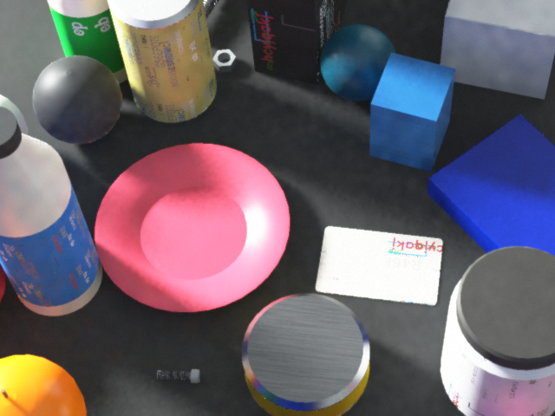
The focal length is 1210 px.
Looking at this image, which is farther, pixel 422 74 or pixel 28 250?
pixel 422 74

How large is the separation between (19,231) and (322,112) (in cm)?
28.1

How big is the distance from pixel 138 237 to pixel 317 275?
0.135 m

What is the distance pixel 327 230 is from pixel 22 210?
23.8cm

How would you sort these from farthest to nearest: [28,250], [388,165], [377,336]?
[388,165] > [377,336] > [28,250]

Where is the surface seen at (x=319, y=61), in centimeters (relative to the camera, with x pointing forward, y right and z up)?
(93.7, 3.3, 11.4)

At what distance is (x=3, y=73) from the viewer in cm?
97.7

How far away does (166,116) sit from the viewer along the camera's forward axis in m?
0.930

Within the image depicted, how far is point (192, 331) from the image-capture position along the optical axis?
2.786 feet

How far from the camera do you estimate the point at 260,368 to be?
2.604 ft

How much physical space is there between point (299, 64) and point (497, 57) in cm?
15.1

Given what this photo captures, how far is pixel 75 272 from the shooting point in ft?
2.713

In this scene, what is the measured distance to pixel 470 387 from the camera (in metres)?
0.761

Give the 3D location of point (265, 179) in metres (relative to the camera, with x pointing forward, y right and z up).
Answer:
(0.894, -0.009, 0.021)

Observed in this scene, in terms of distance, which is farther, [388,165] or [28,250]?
[388,165]

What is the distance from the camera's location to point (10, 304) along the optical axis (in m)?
0.868

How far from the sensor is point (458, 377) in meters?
0.768

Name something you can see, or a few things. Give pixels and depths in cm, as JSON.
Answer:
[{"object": "ball", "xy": [355, 61], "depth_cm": 89.8}, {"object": "plate", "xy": [192, 227], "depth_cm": 88.8}, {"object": "nut", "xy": [222, 56], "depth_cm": 96.9}]
